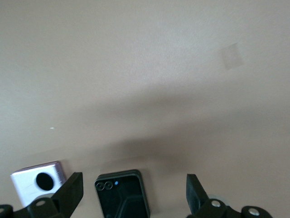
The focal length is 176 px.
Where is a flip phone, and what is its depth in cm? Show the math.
Location: (122, 194)
Edge pixels: (99, 201), (145, 192)
Span in pixels = √((145 − 99)² + (201 − 192)²) = 47 px
True span ≈ 7.3 cm
Distance from the camera = focal length × true span ÷ span in pixels = 176 × 7.3 ÷ 47 = 27.3 cm
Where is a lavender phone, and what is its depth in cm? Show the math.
Location: (39, 182)
Edge pixels: (16, 190), (63, 171)
Span in pixels = √((63 − 16)² + (190 − 171)²) = 51 px
True span ≈ 8.1 cm
Distance from the camera = focal length × true span ÷ span in pixels = 176 × 8.1 ÷ 51 = 28.0 cm
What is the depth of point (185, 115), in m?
0.250
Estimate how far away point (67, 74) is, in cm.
25.3
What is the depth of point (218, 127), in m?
0.249
